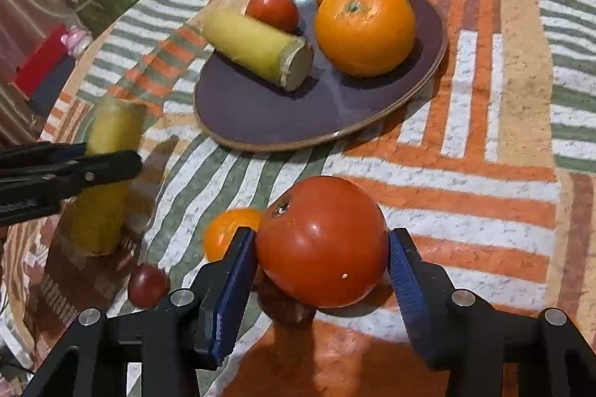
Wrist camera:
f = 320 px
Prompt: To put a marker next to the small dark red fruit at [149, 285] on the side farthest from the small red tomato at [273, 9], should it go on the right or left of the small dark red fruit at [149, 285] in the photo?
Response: left

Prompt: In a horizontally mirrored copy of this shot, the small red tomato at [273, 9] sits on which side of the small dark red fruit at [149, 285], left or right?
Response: left

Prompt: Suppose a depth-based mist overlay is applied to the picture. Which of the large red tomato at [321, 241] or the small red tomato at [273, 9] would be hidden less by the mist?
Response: the large red tomato

